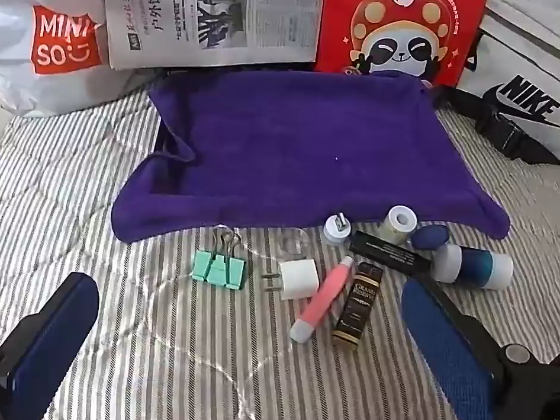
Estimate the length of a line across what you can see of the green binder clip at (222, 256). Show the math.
Actual size ~ 3.8 cm
Opposite edges: (198, 251), (243, 261)
Size in pixels = sqrt((243 - 198)**2 + (261 - 251)**2) = 46 px
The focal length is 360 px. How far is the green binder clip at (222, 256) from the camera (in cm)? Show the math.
Distance from the camera = focal length * actual size / size in pixels = 360 * 3.8 / 46 = 29.7 cm
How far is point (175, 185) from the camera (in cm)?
35.9
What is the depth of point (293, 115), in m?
0.445
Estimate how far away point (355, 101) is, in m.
0.462
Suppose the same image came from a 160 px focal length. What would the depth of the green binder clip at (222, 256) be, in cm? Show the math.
Distance from the camera = focal length * actual size / size in pixels = 160 * 3.8 / 46 = 13.2 cm
